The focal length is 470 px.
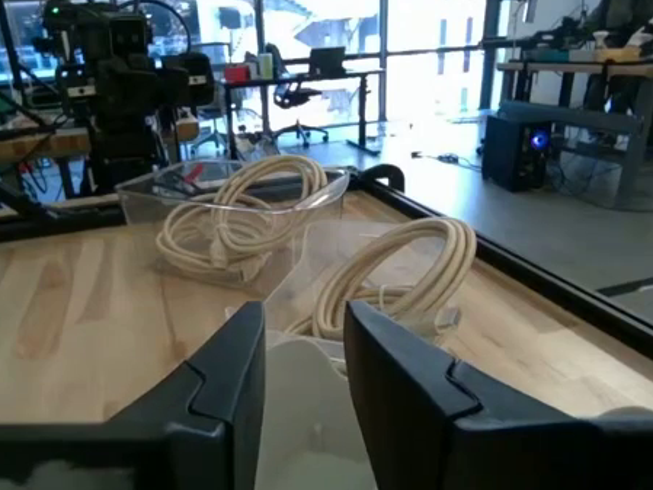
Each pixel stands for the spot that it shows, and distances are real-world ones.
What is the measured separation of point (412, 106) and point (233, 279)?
4871 millimetres

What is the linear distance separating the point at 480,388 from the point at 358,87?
4.880 meters

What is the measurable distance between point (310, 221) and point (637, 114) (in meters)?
3.062

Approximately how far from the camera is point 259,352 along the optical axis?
0.084 meters

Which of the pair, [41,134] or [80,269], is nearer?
[80,269]

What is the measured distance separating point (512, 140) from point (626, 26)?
3.385ft

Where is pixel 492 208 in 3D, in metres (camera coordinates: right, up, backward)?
(1.032, 0.230, -3.136)

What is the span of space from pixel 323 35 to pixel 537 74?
1.998 meters

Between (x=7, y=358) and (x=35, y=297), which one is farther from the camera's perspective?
(x=35, y=297)

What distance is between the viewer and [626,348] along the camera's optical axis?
0.405m

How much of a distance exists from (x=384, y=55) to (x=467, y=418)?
5.147 m

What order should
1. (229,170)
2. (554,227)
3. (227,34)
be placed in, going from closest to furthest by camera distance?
(229,170)
(554,227)
(227,34)

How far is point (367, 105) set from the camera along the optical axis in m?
4.913

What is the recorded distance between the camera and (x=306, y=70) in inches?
166.97

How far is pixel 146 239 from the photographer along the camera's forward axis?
53.2 centimetres

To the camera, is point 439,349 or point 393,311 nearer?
point 439,349

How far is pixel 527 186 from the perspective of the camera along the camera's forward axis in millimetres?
3438

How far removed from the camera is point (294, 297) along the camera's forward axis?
45.2cm

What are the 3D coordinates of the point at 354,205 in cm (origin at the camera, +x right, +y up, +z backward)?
(4.0, 6.1, -74.7)

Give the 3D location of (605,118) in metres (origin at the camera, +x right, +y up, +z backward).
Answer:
(1.639, 0.750, -3.010)

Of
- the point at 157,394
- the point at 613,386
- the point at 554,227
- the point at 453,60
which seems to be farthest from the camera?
the point at 453,60

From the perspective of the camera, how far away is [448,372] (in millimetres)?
77

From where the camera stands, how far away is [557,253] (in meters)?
2.518
